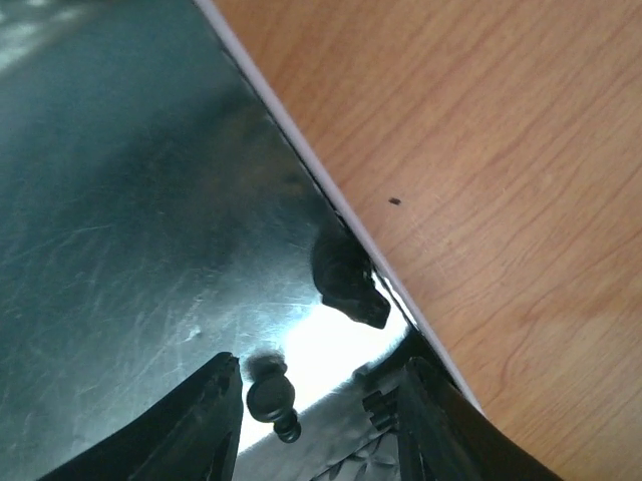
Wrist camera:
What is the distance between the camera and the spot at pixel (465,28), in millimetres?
It's roughly 110 millimeters from the lens.
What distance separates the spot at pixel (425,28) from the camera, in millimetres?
Around 109 millimeters.
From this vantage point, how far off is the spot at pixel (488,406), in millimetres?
The camera is 150 millimeters from the spot at pixel (488,406).
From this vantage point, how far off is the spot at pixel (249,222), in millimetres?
About 115 millimeters from the camera.
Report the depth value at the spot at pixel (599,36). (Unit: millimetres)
Roughly 117 millimeters from the viewpoint.
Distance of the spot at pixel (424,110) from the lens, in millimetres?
Estimated at 115 millimeters.
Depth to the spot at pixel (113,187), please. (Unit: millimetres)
About 107 millimeters from the camera.
